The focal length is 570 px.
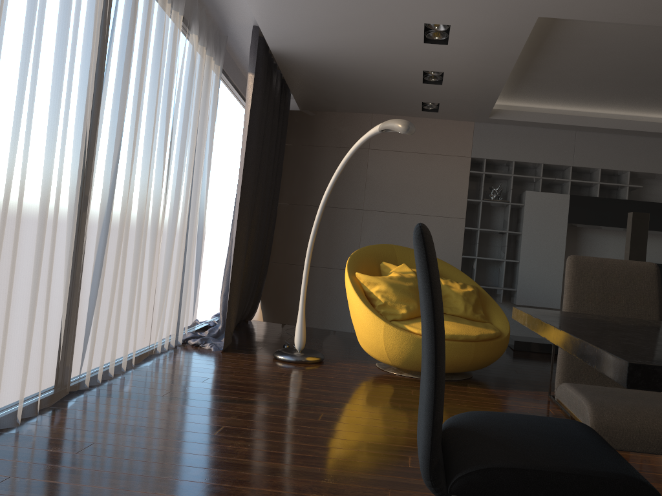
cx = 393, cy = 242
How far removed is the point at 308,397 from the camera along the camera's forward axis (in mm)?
3414

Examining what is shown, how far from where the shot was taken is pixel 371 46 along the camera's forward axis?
4402 mm

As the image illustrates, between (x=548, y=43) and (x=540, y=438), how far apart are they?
385 cm

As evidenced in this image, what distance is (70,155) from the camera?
269cm

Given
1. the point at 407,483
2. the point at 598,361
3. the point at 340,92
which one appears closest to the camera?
the point at 598,361

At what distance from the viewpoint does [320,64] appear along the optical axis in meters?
4.96

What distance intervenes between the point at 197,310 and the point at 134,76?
263cm

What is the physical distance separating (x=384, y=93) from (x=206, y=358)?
3019 millimetres

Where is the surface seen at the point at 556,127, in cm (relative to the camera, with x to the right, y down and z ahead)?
(181, -128, 632)

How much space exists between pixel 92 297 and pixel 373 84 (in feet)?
10.8

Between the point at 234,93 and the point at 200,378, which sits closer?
the point at 200,378

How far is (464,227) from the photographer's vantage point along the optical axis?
21.0 ft

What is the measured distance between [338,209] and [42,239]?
163 inches

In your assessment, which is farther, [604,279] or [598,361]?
[604,279]

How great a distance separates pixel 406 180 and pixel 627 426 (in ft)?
16.0

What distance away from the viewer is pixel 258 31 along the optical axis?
15.4 feet

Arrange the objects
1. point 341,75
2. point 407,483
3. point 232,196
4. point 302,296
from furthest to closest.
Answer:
point 232,196 → point 341,75 → point 302,296 → point 407,483

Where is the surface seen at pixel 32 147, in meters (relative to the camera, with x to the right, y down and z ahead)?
(-1.54, -0.41, 2.43)

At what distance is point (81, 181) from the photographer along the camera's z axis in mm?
2816

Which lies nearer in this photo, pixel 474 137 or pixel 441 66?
pixel 441 66

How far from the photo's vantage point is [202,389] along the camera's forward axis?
3.36m

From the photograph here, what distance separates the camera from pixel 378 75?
16.7 feet

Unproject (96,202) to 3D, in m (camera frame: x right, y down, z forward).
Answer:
(-1.58, -0.21, 3.03)
